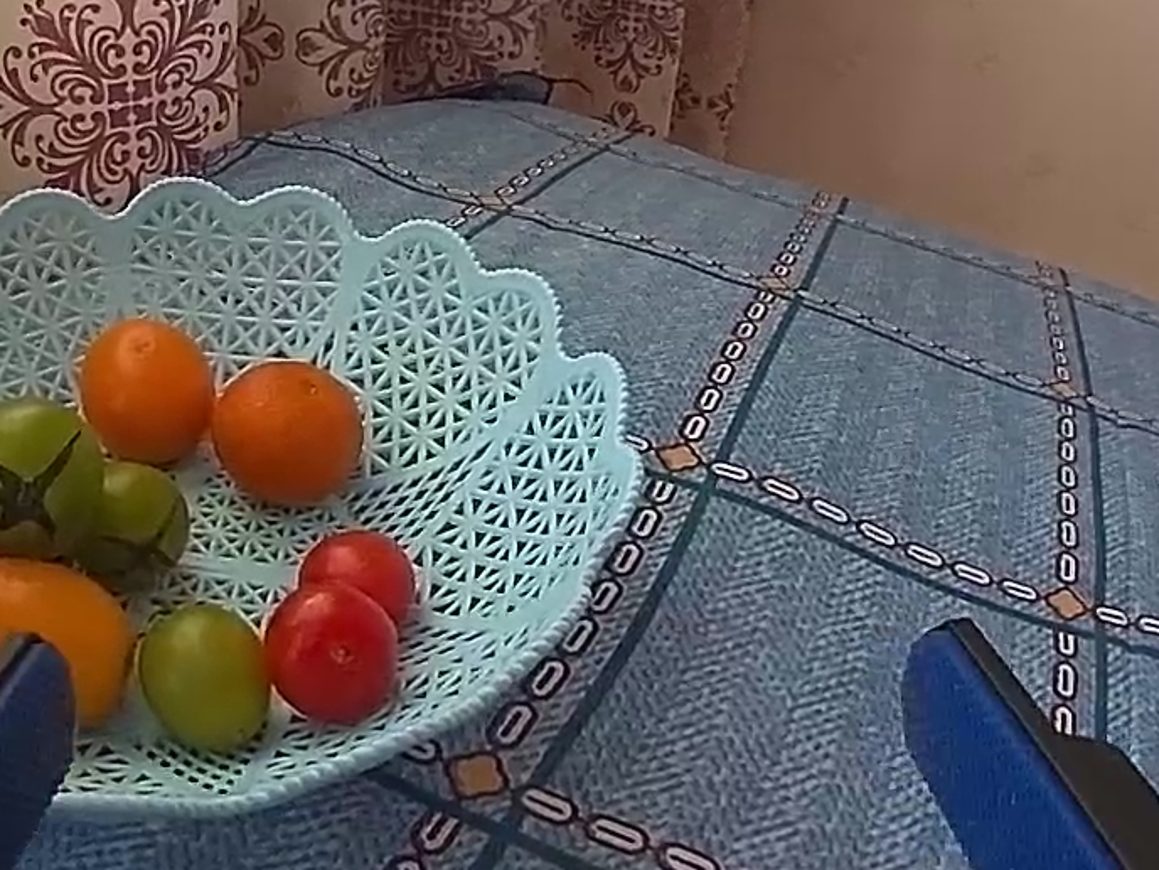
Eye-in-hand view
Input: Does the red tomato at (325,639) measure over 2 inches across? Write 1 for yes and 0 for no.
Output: 0
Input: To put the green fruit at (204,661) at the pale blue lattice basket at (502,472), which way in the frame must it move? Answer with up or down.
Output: up
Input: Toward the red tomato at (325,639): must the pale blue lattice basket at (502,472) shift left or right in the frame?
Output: left
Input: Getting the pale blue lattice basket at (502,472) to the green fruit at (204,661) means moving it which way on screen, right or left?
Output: left
